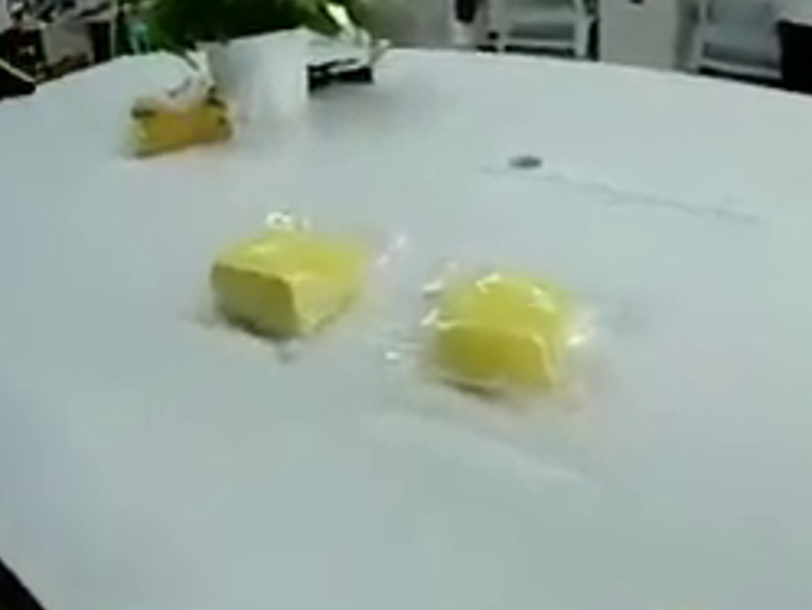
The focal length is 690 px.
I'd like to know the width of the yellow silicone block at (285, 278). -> 10.1 centimeters, roughly.
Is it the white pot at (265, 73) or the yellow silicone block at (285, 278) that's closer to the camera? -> The yellow silicone block, by the look of it.
